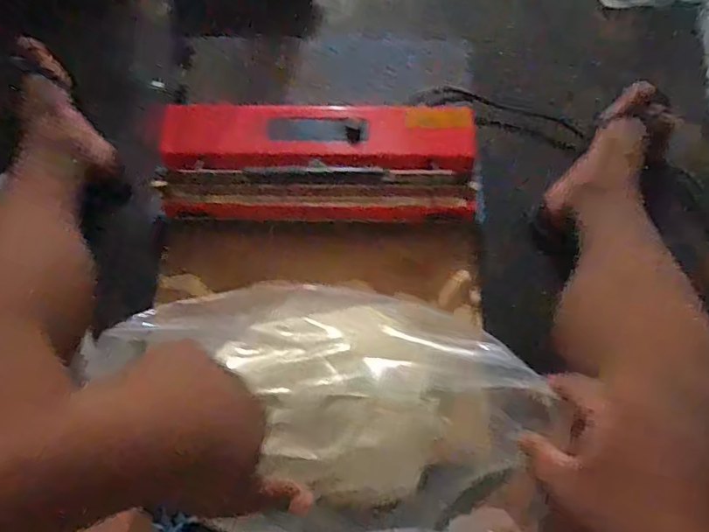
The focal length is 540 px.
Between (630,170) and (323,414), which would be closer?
(323,414)

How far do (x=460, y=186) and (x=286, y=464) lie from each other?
418mm

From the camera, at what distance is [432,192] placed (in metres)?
0.737

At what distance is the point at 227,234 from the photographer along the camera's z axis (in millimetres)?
752

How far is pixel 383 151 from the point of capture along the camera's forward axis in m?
0.726

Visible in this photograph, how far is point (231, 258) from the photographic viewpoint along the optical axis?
76.4cm

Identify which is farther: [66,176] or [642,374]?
[66,176]

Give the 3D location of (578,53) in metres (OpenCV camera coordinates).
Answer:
(0.381, -0.361, 0.921)

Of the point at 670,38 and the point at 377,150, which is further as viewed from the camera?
the point at 670,38

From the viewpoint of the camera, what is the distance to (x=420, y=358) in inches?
21.86

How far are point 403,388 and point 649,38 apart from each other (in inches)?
30.28

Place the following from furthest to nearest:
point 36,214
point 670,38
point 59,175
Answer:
1. point 670,38
2. point 59,175
3. point 36,214

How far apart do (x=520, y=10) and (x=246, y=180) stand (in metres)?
0.579

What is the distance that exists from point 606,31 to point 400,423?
2.540 ft

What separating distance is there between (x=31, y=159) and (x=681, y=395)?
30.01 inches

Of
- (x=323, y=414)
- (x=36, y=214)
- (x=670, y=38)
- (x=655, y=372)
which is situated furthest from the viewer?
(x=670, y=38)

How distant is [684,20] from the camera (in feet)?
3.005

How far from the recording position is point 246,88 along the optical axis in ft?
3.302

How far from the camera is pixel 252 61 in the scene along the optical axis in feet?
3.290

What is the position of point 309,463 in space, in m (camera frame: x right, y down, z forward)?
(-0.046, 0.198, 0.539)

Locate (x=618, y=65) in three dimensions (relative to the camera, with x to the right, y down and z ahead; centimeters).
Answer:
(44.5, -33.9, 91.3)

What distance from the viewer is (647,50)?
91.3 centimetres

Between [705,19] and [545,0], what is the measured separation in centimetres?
26.2
